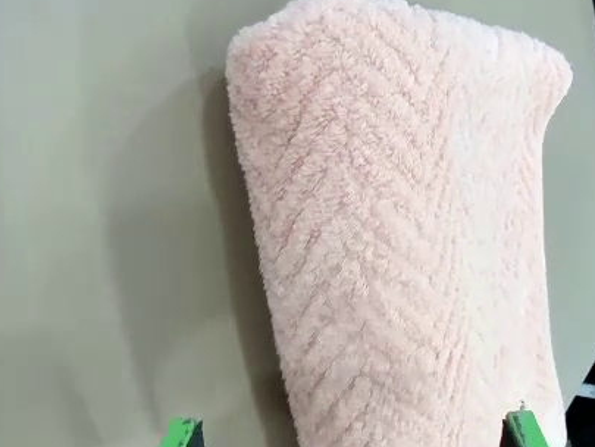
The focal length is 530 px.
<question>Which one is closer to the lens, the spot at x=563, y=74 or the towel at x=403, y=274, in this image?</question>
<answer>the towel at x=403, y=274</answer>
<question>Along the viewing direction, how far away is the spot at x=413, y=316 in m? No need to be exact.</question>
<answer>approx. 0.16 m</answer>
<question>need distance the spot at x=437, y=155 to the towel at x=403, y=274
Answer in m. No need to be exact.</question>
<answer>approx. 0.04 m</answer>
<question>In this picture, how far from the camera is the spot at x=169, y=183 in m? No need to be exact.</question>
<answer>approx. 0.17 m</answer>
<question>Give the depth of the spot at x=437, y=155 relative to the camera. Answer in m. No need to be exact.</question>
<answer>approx. 0.16 m</answer>
